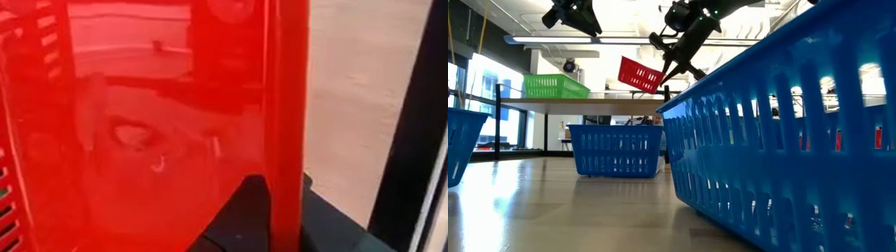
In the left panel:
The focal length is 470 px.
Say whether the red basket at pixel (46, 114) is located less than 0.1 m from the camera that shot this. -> no
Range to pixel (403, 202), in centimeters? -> about 11.4 cm
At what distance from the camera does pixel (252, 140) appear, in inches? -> about 6.9 in
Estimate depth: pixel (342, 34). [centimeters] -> about 30.9 cm
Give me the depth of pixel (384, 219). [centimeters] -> about 11.7 cm
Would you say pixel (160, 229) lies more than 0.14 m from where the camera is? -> yes
